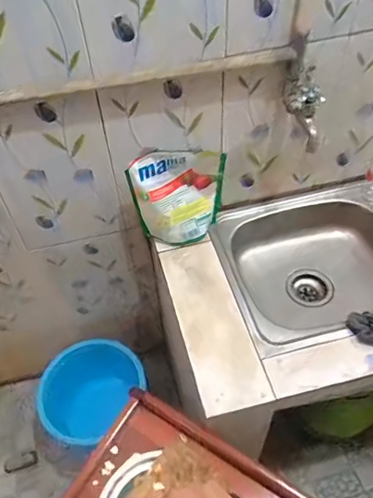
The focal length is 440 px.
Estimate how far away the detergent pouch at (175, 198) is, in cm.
95.4
